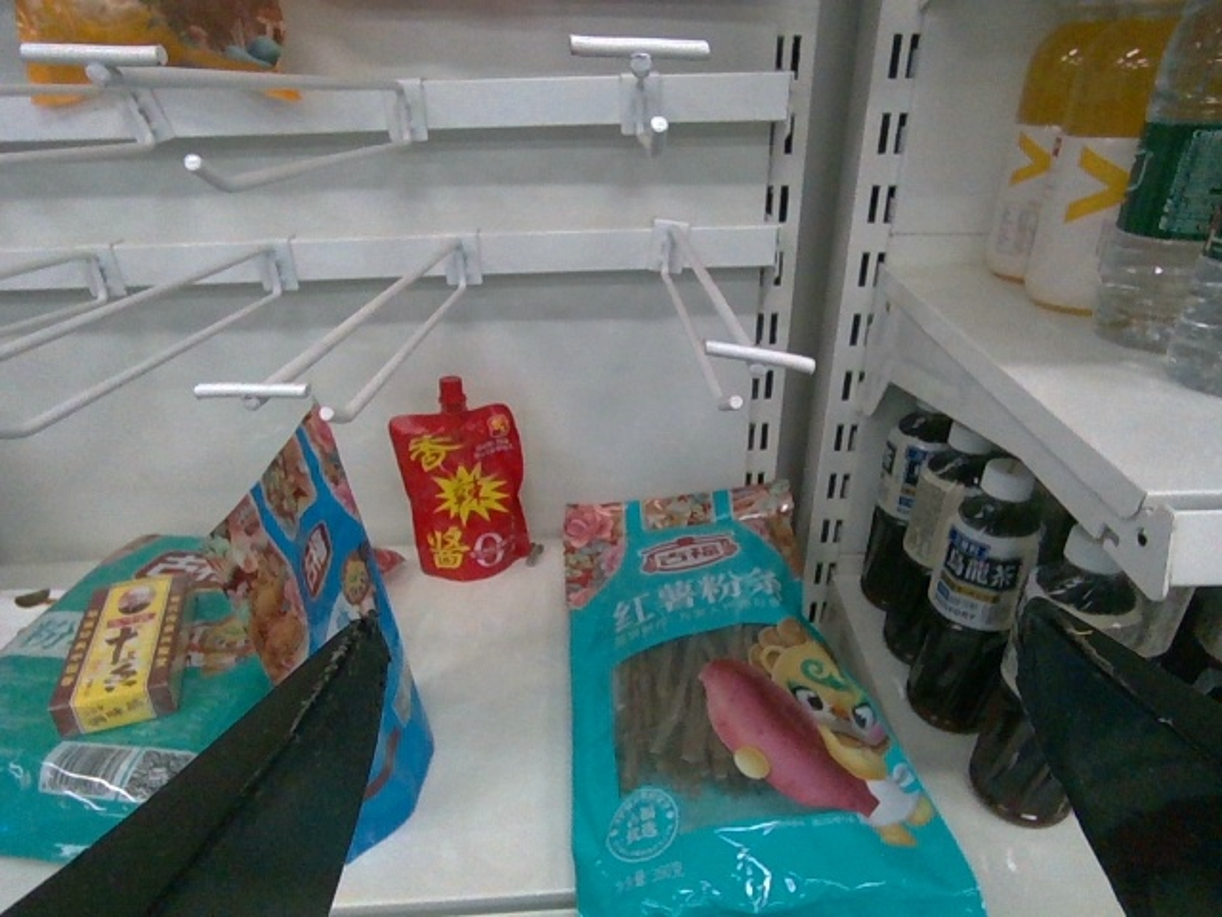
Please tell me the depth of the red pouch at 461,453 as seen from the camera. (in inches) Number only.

23.8

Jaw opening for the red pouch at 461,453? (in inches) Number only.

3.7

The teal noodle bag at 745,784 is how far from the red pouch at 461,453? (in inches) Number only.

12.9

